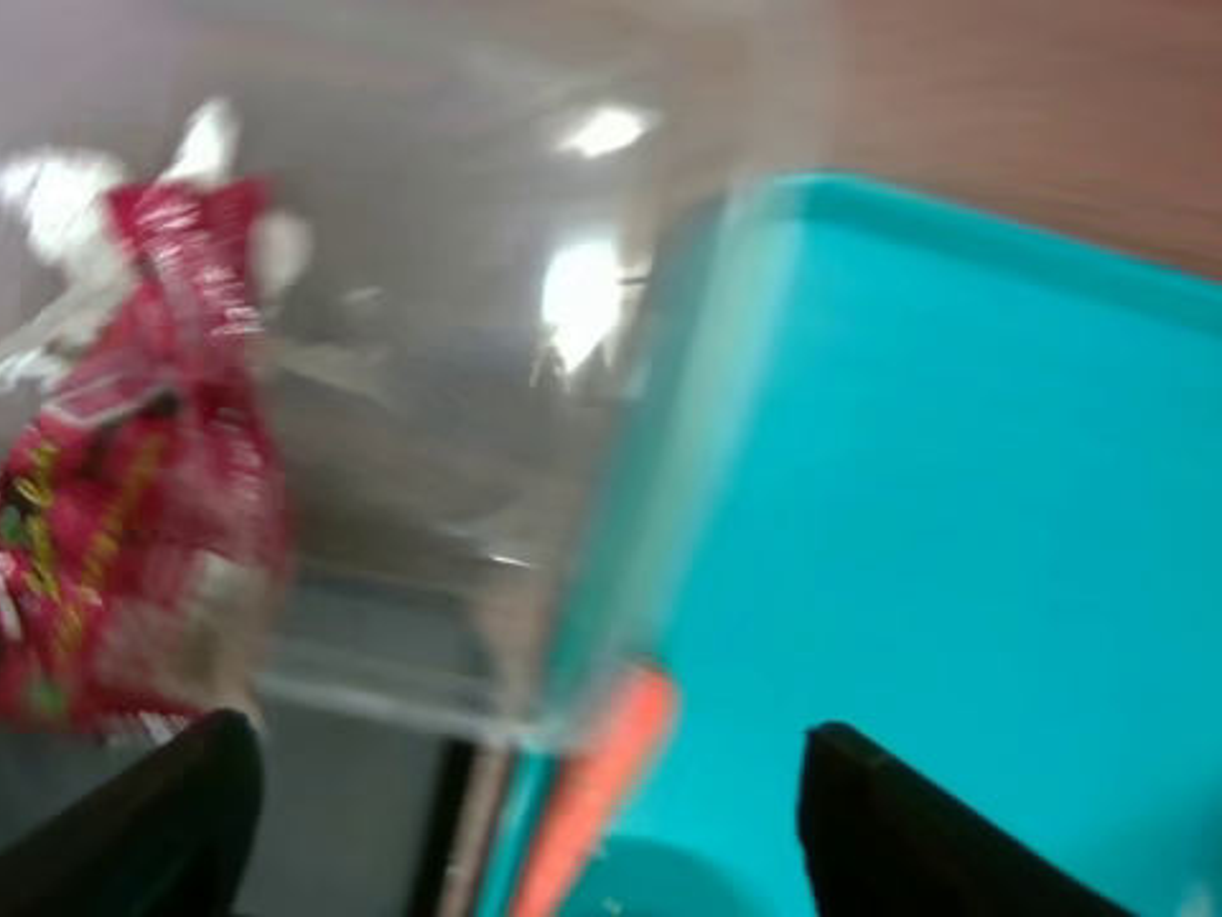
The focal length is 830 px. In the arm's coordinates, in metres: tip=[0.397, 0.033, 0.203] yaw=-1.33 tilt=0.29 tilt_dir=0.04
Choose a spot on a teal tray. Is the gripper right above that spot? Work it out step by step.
Teal tray: at (989, 436)
Going straight down, the gripper lands at: (496, 459)
Error right in the image ~ 0.183 m
Error up in the image ~ 0.009 m
Image right, in the arm's axes = (cos(yaw), sin(yaw)) = (cos(-1.33), sin(-1.33)) = (0.238, -0.971)
Image up, in the arm's axes = (-sin(yaw), cos(yaw)) = (0.971, 0.238)
Move = error right * image right + error up * image up = 0.183 * (0.238, -0.971) + 0.009 * (0.971, 0.238) = (0.052, -0.176) m
New position = tip + move = (0.397, 0.033) + (0.052, -0.176) = (0.449, -0.143) m
Length of the move = sqrt(0.052**2 + (-0.176)**2) = 0.184 m
Lined up (within 0.02 m)? 0.184 >= 0.02, so no
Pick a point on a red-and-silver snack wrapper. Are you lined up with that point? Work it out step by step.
Red-and-silver snack wrapper: at (110, 510)
Going straight down, the gripper lands at: (496, 459)
Error right in the image ~ -0.094 m
Error up in the image ~ 0.003 m
Image right, in the arm's axes = (cos(yaw), sin(yaw)) = (cos(-1.33), sin(-1.33)) = (0.238, -0.971)
Image up, in the arm's axes = (-sin(yaw), cos(yaw)) = (0.971, 0.238)
Move = error right * image right + error up * image up = -0.094 * (0.238, -0.971) + 0.003 * (0.971, 0.238) = (-0.019, 0.092) m
New position = tip + move = (0.397, 0.033) + (-0.019, 0.092) = (0.378, 0.125) m
Length of the move = sqrt((-0.019)**2 + 0.092**2) = 0.094 m
Lined up (within 0.02 m)? 0.094 >= 0.02, so no
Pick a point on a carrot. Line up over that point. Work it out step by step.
Carrot: at (581, 803)
Going straight down, the gripper lands at: (496, 459)
Error right in the image ~ 0.031 m
Error up in the image ~ -0.124 m
Image right, in the arm's axes = (cos(yaw), sin(yaw)) = (cos(-1.33), sin(-1.33)) = (0.238, -0.971)
Image up, in the arm's axes = (-sin(yaw), cos(yaw)) = (0.971, 0.238)
Move = error right * image right + error up * image up = 0.031 * (0.238, -0.971) + (-0.124) * (0.971, 0.238) = (-0.113, -0.060) m
New position = tip + move = (0.397, 0.033) + (-0.113, -0.060) = (0.284, -0.027) m
Length of the move = sqrt((-0.113)**2 + (-0.060)**2) = 0.128 m
Lined up before moving (within 0.02 m)? 0.128 >= 0.02, so no
